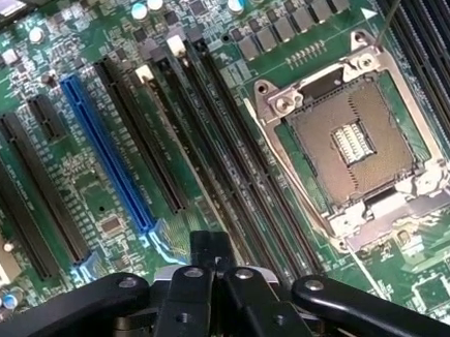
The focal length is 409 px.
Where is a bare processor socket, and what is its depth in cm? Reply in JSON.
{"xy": [350, 139], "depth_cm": 21.2}
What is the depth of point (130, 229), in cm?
22.4
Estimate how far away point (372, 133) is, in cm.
21.1
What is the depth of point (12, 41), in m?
0.222
